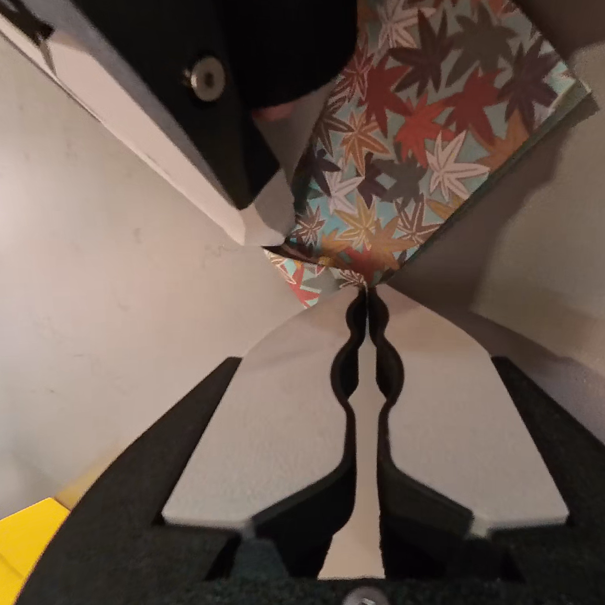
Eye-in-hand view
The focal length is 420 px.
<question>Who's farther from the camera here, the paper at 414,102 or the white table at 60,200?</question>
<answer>I'd go with the white table.</answer>
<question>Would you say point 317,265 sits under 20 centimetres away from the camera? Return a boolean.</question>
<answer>true</answer>
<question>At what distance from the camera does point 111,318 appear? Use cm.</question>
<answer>Its depth is about 25.6 centimetres.</answer>
